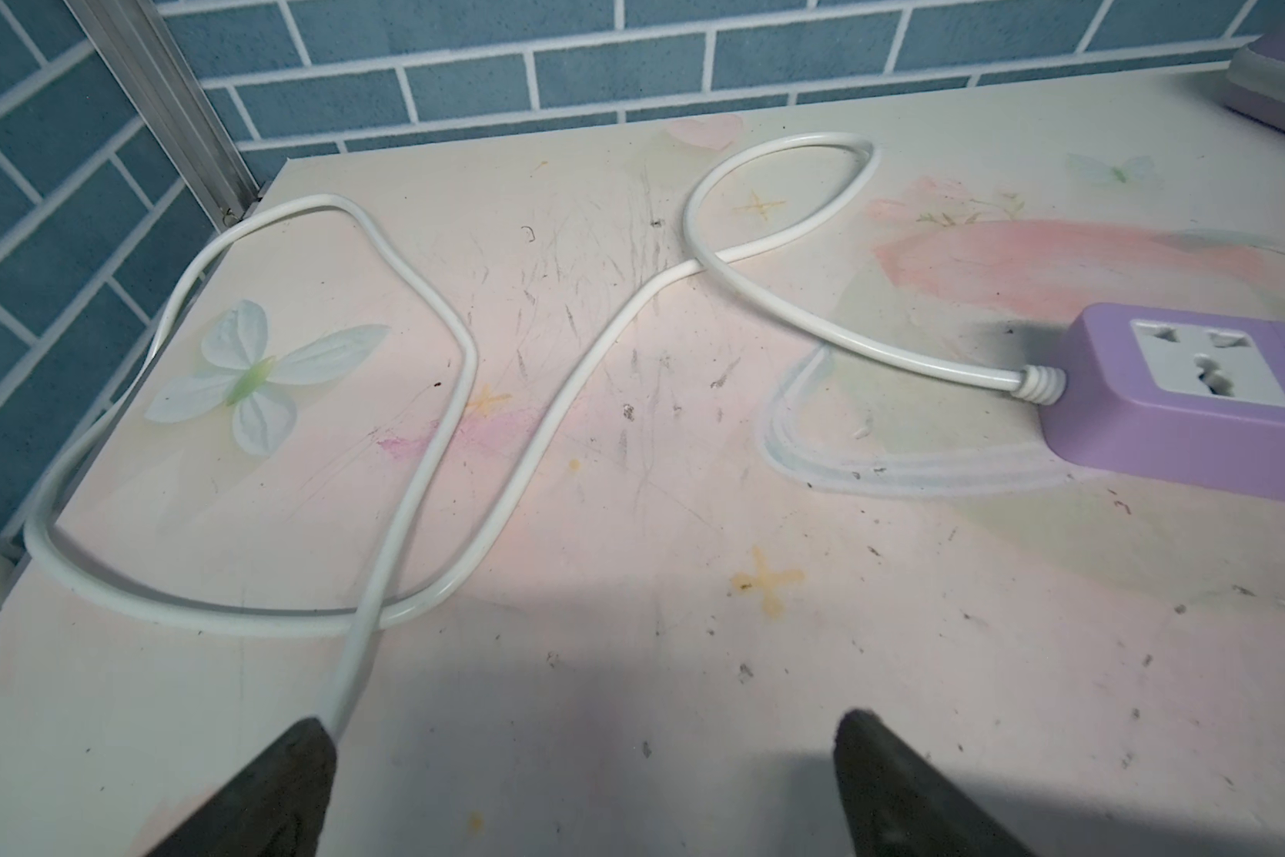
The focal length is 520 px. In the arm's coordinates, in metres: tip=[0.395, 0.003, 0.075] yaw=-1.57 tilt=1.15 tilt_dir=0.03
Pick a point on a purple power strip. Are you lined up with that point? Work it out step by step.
Purple power strip: pixel (1165, 400)
Going straight down, the gripper lands at: (600, 774)
Gap right in the picture ≈ 0.186 m
Gap up in the picture ≈ 0.089 m
Picture right, in the arm's axes = (cos(yaw), sin(yaw)) = (cos(-1.57), sin(-1.57)) = (0.001, -1.000)
Picture up, in the arm's axes = (-sin(yaw), cos(yaw)) = (1.000, 0.001)
Move = gap right · picture right + gap up · picture up = 0.186 · (0.001, -1.000) + 0.089 · (1.000, 0.001) = (0.089, -0.186) m
Target = tip + move = (0.395, 0.003) + (0.089, -0.186) = (0.484, -0.183) m
Distance to move = √(0.089² + (-0.186)²) = 0.206 m
Lined up (within 0.02 m)? 0.206 ≥ 0.02, so no
